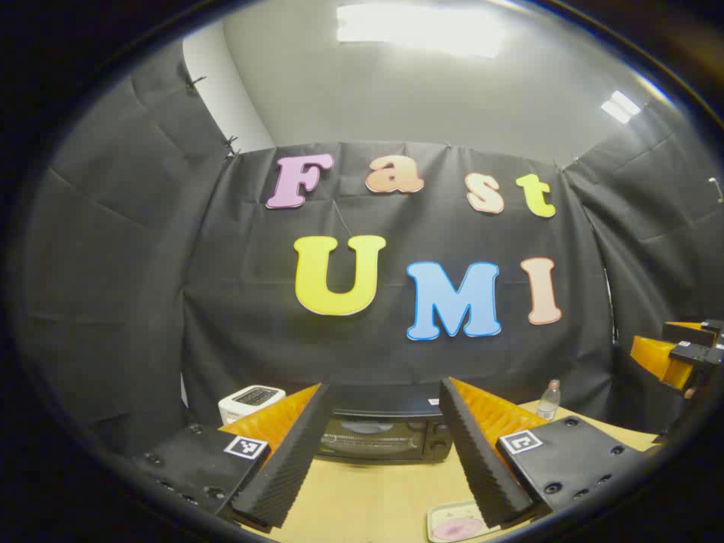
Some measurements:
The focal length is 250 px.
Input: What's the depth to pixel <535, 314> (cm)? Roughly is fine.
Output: 80 centimeters
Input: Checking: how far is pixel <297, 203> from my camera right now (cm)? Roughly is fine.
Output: 106 centimeters
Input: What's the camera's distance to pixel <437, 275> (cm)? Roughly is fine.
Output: 88 centimeters
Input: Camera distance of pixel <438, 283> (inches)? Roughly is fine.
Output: 34 inches
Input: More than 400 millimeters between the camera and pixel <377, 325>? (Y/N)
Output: Y
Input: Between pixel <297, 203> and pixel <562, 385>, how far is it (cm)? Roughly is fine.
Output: 156 centimeters
